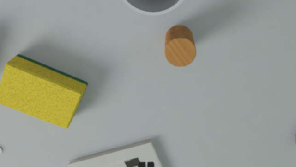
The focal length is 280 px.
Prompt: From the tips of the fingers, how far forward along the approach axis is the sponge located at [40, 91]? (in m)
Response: 0.21 metres

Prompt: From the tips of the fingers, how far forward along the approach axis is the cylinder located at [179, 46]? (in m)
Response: 0.19 metres

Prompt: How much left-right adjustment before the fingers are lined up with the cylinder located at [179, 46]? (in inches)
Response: 1 inch right

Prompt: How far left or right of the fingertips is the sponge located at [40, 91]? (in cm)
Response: 16 centimetres left

